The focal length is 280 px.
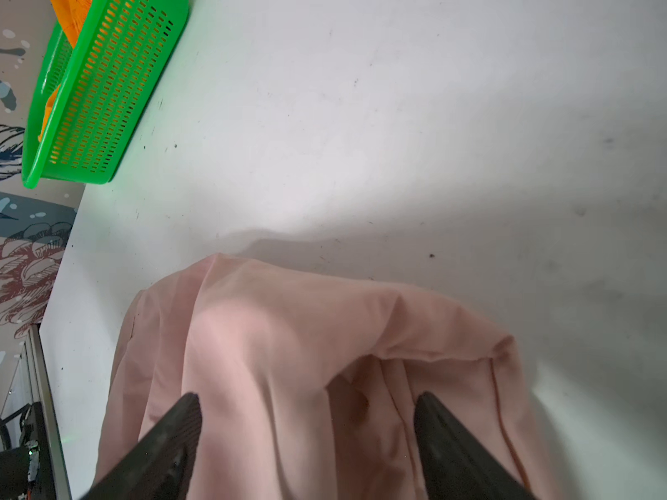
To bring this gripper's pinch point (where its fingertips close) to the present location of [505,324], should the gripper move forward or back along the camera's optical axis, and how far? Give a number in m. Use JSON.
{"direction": "forward", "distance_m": 0.038}

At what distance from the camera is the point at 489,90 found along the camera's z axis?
149 mm

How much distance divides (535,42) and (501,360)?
0.140 metres

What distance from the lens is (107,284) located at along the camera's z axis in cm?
37.8

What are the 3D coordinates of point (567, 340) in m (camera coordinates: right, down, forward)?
(0.092, 0.034, 0.122)

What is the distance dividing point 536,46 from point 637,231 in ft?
0.295

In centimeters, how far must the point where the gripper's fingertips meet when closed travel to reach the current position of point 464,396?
8.0

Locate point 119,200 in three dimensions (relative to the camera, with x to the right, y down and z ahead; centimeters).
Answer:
(-33.4, -7.2, 40.6)

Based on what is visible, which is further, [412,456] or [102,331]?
[102,331]

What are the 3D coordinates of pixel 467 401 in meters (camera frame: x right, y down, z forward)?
(0.059, 0.064, 0.133)

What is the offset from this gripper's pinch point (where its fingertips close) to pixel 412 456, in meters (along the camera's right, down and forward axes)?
(0.047, 0.044, 0.046)

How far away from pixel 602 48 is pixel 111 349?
1.640 feet

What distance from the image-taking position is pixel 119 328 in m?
0.337

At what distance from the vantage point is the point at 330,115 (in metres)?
0.202

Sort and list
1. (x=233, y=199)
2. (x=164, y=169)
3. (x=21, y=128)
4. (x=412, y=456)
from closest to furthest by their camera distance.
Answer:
1. (x=412, y=456)
2. (x=233, y=199)
3. (x=164, y=169)
4. (x=21, y=128)

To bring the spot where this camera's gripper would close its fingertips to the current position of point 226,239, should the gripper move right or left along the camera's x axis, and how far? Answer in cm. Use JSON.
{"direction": "left", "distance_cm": 8.6}

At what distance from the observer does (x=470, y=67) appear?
0.156 meters

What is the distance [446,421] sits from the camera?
0.082 m

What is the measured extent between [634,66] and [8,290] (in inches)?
36.34

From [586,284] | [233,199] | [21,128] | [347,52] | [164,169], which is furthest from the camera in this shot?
[21,128]

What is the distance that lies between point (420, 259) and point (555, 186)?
63 millimetres

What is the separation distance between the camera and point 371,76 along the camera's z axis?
18.8cm

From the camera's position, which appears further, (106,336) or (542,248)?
(106,336)

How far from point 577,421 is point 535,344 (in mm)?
27

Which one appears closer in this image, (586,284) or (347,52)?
(586,284)

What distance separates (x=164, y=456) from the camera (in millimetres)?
68

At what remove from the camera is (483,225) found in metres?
0.142
